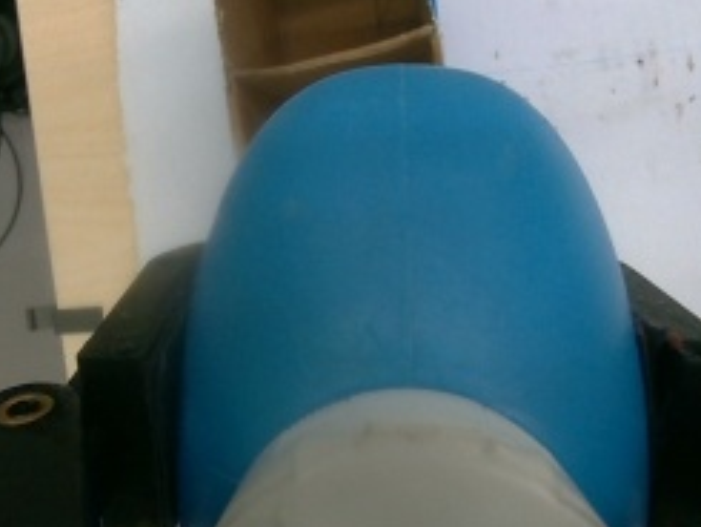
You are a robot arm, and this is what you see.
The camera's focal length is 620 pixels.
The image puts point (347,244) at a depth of 7.6 centimetres.
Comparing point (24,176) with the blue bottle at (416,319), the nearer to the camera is the blue bottle at (416,319).
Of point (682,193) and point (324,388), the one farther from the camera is point (682,193).
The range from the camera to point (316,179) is 8.2 centimetres.
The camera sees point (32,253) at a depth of 119.4 centimetres.
